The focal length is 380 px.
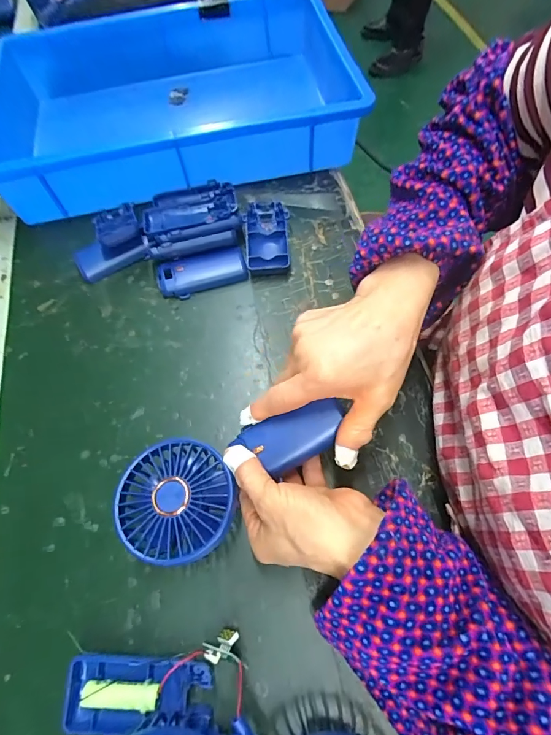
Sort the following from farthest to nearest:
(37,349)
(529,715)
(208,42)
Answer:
(208,42) > (37,349) > (529,715)

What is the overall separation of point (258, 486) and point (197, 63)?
2.100 ft

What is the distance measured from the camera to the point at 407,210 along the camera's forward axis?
28.8 cm

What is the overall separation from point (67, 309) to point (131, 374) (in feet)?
0.38

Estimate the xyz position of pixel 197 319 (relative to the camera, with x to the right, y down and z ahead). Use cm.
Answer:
(-8.1, -4.8, 40.2)

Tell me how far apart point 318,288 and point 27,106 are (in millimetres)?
520

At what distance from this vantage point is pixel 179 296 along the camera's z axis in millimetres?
410

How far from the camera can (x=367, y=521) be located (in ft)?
0.75

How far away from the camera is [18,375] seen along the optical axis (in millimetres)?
378

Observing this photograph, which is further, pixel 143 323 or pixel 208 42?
pixel 208 42

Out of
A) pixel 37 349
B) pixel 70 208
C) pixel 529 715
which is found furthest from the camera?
pixel 70 208

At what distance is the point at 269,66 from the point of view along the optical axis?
2.019 feet

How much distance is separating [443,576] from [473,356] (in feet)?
0.42

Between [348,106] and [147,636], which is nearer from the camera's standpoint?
[147,636]

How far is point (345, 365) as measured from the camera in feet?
0.81

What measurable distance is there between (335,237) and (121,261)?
239 millimetres

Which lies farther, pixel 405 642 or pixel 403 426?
pixel 403 426

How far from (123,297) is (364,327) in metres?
0.28

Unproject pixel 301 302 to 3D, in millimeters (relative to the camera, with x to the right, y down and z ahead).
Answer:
(27, -66, 403)

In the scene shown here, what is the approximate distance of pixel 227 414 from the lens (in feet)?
1.14

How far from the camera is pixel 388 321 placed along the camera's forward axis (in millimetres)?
249

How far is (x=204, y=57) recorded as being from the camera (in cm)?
59.2

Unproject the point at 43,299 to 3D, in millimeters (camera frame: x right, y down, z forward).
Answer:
(-250, -71, 421)
